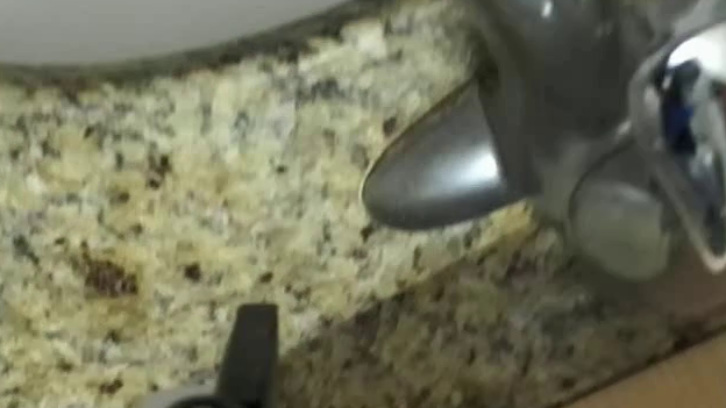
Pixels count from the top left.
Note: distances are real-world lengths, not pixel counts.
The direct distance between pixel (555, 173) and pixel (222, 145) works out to 11 centimeters.
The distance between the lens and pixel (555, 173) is 24 centimeters.
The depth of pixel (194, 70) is 26 centimeters.
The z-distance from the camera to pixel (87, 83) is 26 centimeters.
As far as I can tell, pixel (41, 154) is 27 centimeters from the camera.
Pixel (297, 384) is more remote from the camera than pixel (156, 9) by 7 centimeters.
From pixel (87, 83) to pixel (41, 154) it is 3 centimeters.
